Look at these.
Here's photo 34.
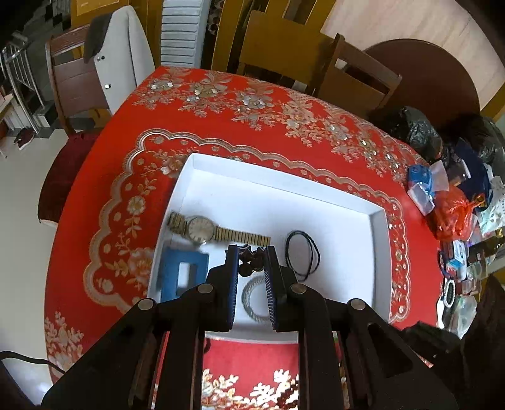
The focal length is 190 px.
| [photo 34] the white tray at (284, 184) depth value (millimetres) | 279 |
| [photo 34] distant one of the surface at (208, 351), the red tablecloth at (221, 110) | red tablecloth at (221, 110) |
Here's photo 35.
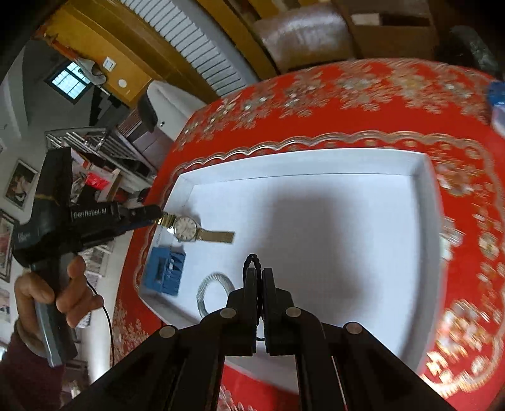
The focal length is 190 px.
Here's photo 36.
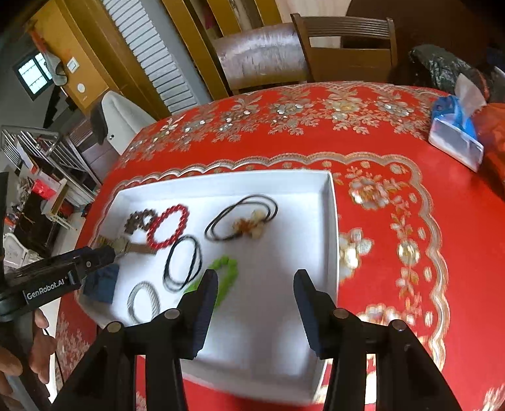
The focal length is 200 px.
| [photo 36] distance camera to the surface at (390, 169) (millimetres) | 213 |
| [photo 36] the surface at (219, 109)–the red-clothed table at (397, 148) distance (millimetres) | 369 |
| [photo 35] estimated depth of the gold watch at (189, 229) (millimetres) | 226 |
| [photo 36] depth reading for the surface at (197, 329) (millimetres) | 70 |
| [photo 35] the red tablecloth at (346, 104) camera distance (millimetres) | 227 |
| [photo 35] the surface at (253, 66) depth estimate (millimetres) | 703 |
